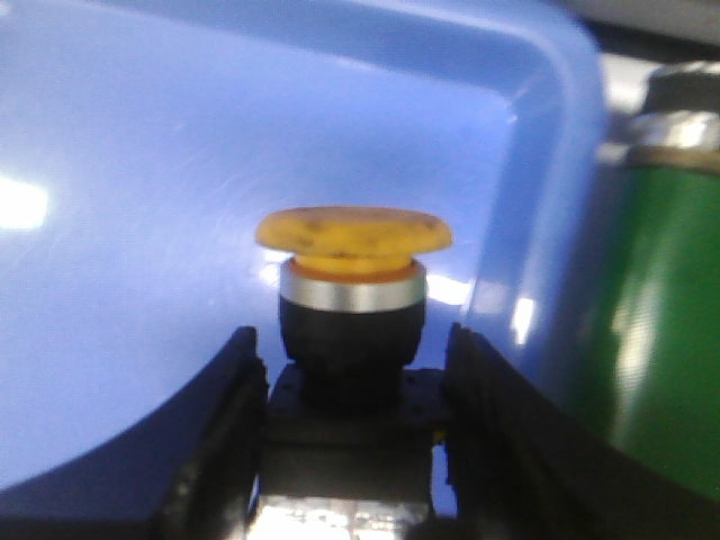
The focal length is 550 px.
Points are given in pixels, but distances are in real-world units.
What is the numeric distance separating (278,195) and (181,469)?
0.145 m

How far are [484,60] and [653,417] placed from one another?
0.124m

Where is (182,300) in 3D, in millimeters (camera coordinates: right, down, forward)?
(-66, 21, 206)

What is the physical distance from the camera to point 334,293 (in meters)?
0.103

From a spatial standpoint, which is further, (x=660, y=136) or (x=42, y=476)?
(x=660, y=136)

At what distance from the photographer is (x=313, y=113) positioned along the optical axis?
20.7cm

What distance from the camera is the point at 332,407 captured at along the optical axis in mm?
106

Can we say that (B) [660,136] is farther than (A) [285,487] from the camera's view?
Yes

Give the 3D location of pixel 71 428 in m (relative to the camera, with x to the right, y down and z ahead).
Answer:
(-0.107, 0.067, 0.205)

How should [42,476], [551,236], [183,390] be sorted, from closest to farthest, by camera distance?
1. [42,476]
2. [183,390]
3. [551,236]

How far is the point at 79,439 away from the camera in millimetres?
204

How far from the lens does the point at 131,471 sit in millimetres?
67

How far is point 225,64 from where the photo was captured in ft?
0.683

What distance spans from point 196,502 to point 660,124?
0.149m

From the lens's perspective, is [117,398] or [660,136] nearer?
[660,136]

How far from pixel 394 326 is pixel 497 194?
0.112m

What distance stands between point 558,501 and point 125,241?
7.10 inches

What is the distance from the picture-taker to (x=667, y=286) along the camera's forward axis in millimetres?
155

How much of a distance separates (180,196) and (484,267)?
116 millimetres

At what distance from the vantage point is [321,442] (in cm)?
10.3

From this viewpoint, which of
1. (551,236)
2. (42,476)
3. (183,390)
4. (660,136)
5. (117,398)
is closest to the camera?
(42,476)

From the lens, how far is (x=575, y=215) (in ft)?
0.568

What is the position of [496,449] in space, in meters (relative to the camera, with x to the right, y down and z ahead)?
(0.022, 0.033, 0.090)
